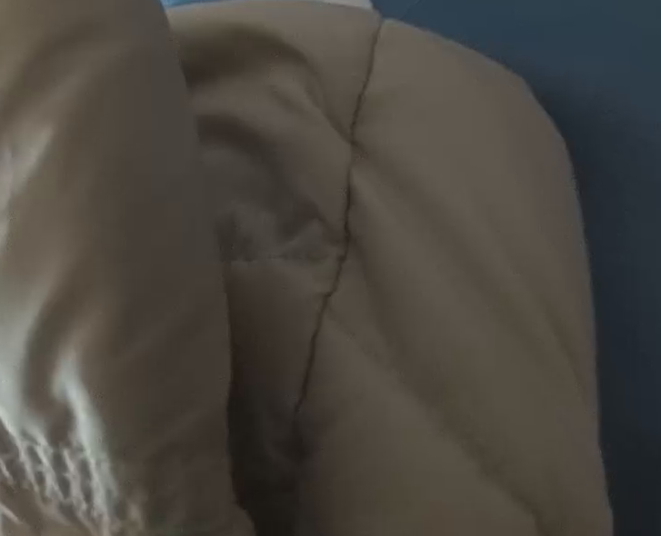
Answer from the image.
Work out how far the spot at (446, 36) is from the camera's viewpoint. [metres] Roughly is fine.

0.16 metres.

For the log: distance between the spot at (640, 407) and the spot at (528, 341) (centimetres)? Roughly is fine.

5 centimetres.

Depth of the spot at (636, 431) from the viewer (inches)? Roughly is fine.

4 inches.

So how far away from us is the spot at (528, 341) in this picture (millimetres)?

73 millimetres.

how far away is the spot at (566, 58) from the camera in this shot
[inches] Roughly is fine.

5 inches.

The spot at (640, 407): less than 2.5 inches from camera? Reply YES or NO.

NO.

